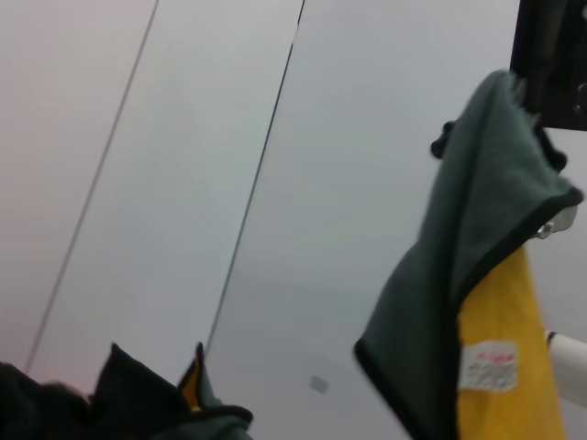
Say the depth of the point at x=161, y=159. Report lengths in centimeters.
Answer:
Approx. 71.5 cm.
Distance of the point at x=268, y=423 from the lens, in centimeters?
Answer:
Approx. 88.6 cm.
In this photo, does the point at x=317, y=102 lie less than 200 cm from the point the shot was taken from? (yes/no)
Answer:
Yes.
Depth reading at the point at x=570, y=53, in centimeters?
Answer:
Approx. 371.2 cm.
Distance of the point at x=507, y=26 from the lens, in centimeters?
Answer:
Approx. 94.7 cm.
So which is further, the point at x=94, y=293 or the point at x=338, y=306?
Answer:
The point at x=338, y=306.
